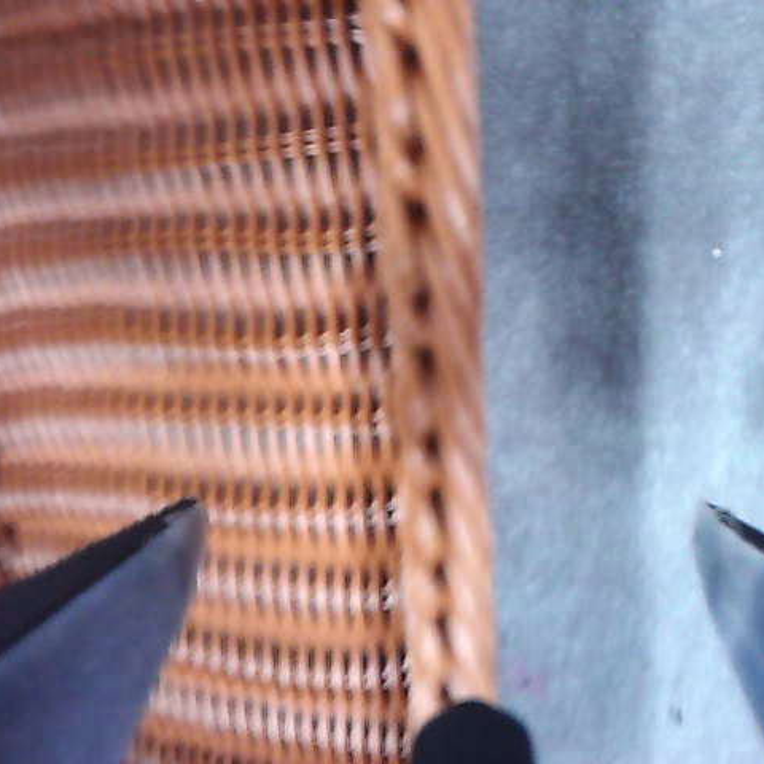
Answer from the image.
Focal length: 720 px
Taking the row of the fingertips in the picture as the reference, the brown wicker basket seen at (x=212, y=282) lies above it.
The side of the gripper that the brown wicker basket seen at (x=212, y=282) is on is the left.
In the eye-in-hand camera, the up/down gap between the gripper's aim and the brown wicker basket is 3.2 cm up.
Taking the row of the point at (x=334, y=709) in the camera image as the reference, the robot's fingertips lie above it.
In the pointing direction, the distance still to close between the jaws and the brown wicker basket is 5.5 cm.
